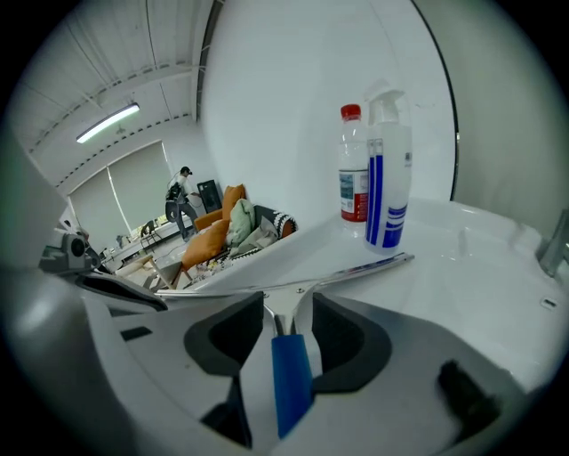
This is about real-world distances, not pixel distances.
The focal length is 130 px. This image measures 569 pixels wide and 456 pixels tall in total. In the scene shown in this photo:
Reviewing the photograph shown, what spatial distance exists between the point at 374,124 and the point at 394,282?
205mm

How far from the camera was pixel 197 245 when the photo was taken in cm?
101.8

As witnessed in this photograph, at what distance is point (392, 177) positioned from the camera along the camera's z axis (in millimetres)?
134

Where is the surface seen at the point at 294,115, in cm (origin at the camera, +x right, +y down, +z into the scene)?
(3.8, -44.5, 44.0)

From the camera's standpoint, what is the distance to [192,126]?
8.451ft

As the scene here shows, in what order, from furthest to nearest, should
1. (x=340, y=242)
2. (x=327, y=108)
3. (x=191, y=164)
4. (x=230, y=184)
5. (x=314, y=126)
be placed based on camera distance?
(x=191, y=164) → (x=230, y=184) → (x=314, y=126) → (x=327, y=108) → (x=340, y=242)

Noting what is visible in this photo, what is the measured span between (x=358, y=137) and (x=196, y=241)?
1303 millimetres

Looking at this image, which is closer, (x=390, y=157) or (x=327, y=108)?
(x=390, y=157)

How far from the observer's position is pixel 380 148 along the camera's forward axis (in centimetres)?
12.8

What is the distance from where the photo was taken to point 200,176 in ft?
9.866

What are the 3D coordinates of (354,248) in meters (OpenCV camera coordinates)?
(0.121, 0.038, 0.219)

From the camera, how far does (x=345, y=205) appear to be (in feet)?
0.754

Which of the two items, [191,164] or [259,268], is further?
[191,164]

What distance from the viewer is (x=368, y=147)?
5.71 inches

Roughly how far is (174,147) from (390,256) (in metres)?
4.335

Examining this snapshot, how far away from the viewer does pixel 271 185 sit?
826mm

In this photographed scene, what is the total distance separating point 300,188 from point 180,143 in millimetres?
3893

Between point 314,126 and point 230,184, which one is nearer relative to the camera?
point 314,126

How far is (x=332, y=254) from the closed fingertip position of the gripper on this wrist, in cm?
14.8

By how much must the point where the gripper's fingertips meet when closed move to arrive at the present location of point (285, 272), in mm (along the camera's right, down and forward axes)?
(8, 20, 103)

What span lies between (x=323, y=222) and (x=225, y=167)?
1993 millimetres

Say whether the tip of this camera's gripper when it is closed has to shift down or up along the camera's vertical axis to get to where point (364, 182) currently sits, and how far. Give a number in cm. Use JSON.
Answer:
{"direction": "up", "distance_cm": 12.3}

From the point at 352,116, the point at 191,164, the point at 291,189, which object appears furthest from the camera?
the point at 191,164

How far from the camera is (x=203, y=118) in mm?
2133

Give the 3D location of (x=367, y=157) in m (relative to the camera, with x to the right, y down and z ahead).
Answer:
(0.113, -0.096, 0.155)

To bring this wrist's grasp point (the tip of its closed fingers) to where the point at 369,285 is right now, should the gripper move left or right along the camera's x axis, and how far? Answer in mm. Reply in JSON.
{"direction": "right", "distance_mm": 117}

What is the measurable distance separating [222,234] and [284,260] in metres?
1.010
